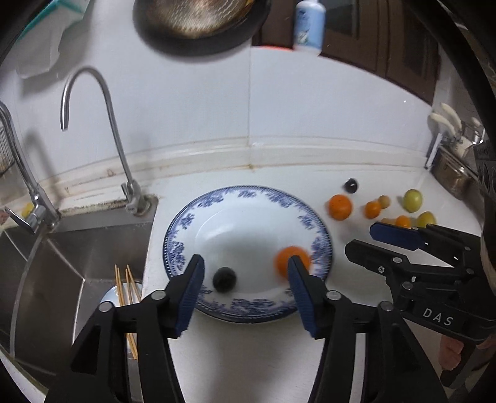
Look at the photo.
In terms of distance to the camera, which is greater: the dark round fruit @ x=224, y=277 or the blue-patterned plate? Answer in a sentence.
Seen from the camera, of the dark round fruit @ x=224, y=277 and the blue-patterned plate the further one is the blue-patterned plate.

I'm about to grab the dark round fruit @ x=224, y=277. How wide is it, in meters? Answer in a sentence.
A grasp on the dark round fruit @ x=224, y=277 requires a jaw opening of about 0.025 metres.

Camera distance of the orange @ x=340, y=206, in meters? Answer in a sentence.
The camera sees the orange @ x=340, y=206 at a depth of 0.264 metres.

